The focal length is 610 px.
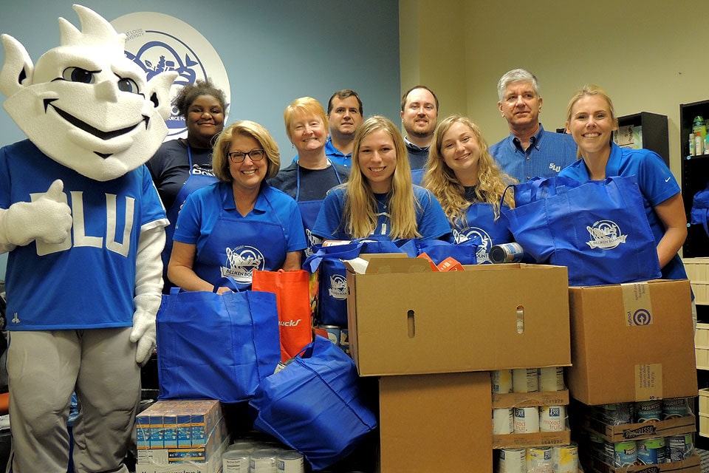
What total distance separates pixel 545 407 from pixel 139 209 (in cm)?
157

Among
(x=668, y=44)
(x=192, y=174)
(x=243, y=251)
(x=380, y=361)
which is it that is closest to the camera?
(x=380, y=361)

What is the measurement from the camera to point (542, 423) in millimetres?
1997

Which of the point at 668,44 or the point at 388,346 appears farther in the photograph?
the point at 668,44

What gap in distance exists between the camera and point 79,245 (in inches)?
79.4

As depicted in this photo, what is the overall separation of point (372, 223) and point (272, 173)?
1.60 feet

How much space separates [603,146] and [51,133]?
6.69 feet

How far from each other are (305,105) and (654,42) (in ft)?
8.90

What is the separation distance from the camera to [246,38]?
4.65 m

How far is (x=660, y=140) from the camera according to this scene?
4070 mm

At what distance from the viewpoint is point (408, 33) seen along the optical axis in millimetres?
5316

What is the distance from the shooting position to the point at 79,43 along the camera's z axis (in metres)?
2.12

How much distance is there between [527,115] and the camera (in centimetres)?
313

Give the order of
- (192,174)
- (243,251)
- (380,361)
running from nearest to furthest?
(380,361) → (243,251) → (192,174)

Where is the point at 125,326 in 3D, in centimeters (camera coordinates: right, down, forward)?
(-79, 31, 209)

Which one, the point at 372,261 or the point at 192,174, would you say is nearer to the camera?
the point at 372,261

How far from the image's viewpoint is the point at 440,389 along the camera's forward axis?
1.94 meters

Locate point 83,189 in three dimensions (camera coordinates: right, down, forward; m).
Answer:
(-0.93, -0.16, 2.08)

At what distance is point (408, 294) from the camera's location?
6.26ft

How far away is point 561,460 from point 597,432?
0.19 metres

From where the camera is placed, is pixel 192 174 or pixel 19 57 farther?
pixel 192 174

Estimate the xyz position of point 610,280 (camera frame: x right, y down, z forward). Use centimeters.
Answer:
(87, 15, 207)

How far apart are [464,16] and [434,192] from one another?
11.5 feet
